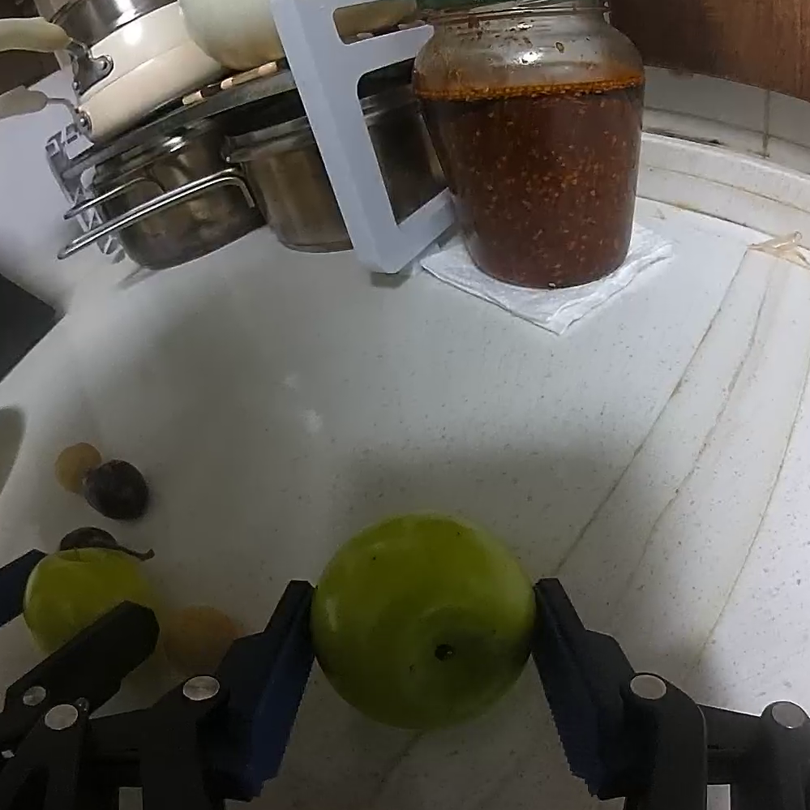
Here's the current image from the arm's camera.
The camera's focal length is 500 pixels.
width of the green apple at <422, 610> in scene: 46mm
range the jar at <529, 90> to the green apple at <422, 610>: 176mm
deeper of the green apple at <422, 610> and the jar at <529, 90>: the jar
